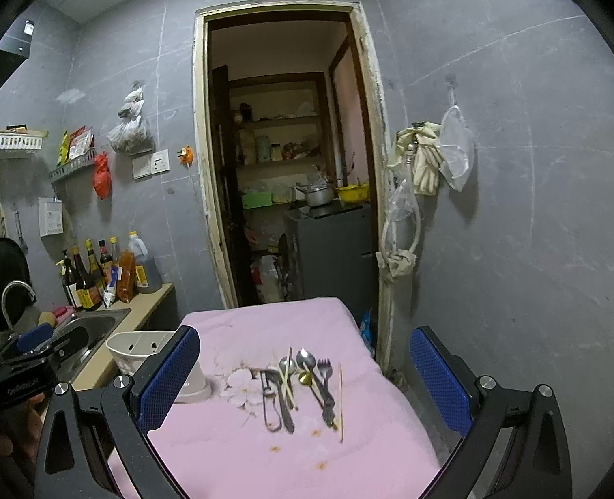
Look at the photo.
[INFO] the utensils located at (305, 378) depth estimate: 41 centimetres
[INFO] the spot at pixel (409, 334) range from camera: 113 centimetres
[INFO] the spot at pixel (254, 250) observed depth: 209 centimetres
